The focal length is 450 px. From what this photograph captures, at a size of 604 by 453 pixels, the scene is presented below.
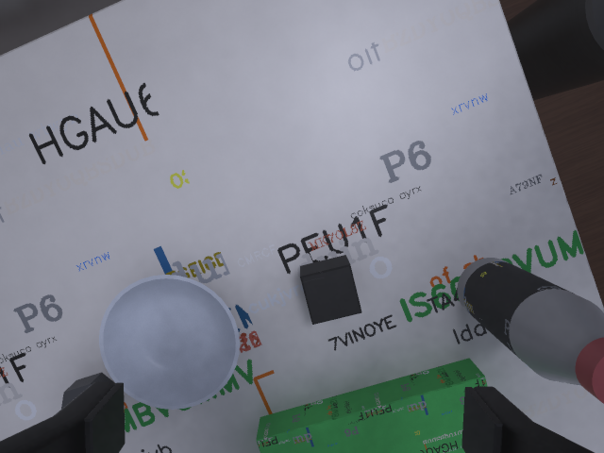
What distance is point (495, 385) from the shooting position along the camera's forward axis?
36.9cm

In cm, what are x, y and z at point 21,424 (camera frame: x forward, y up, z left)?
(37.7, -16.5, 23.5)

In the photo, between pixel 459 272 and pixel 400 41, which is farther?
pixel 459 272

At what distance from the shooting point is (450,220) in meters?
0.352

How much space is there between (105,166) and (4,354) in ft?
0.584

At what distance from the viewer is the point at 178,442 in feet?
1.240

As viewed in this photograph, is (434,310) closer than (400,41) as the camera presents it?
No

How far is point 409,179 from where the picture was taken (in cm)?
34.8

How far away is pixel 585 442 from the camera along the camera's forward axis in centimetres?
37.6

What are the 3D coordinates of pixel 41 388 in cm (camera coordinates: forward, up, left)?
(37.2, -13.4, 21.6)

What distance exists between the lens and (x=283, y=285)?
0.359 meters

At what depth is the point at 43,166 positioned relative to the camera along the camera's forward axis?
0.348 metres

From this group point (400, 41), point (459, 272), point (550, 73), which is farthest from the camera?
point (550, 73)

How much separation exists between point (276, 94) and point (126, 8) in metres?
0.127

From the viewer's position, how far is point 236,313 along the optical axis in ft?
1.190

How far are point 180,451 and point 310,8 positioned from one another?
0.369 meters

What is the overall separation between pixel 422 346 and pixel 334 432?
0.097 meters
